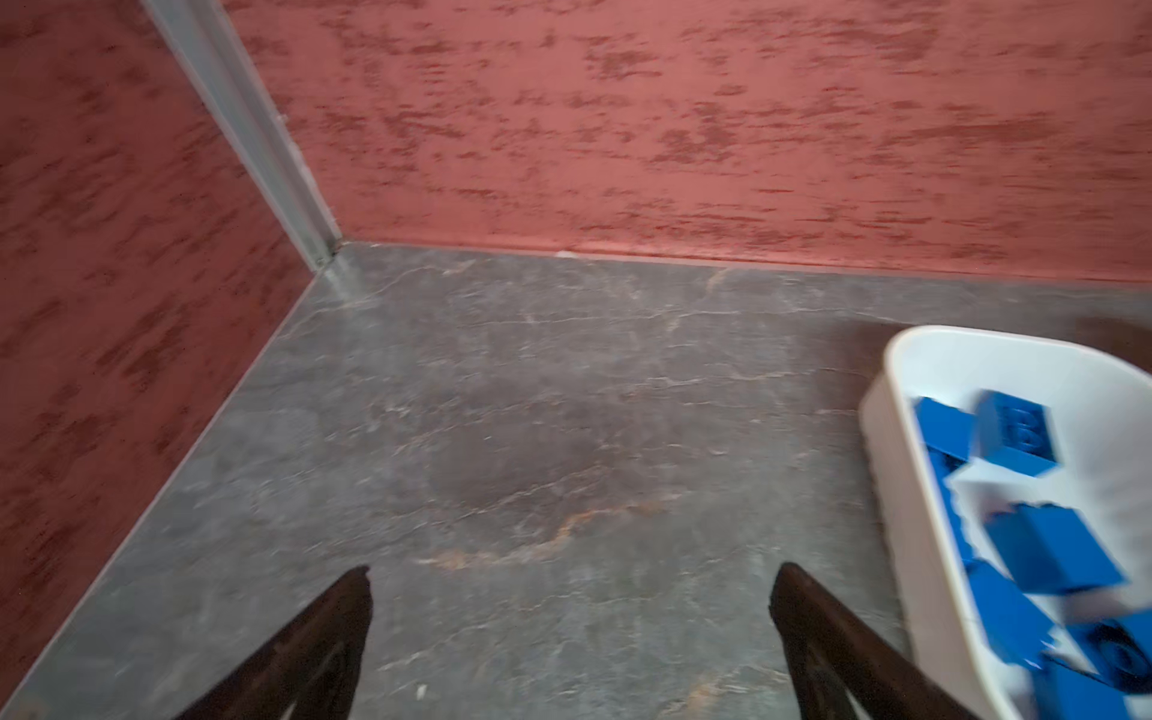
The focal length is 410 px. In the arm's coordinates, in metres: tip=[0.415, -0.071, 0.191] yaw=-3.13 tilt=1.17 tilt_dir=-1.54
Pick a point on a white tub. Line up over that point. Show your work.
White tub: pixel (945, 363)
Going straight down, the gripper lands at: (579, 672)
Error right in the image ≈ 0.276 m
Error up in the image ≈ 0.167 m
Image right, in the arm's axes = (cos(yaw), sin(yaw)) = (cos(-3.13), sin(-3.13)) = (-1.000, -0.012)
Image up, in the arm's axes = (-sin(yaw), cos(yaw)) = (0.012, -1.000)
Move = error right · image right + error up · image up = 0.276 · (-1.000, -0.012) + 0.167 · (0.012, -1.000) = (-0.274, -0.170) m
Goal = tip + move = (0.415, -0.071) + (-0.274, -0.170) = (0.141, -0.241) m
Length of the move = √((-0.274)² + (-0.170)²) = 0.322 m
Lined up already (within 0.02 m)? 0.322 ≥ 0.02, so no
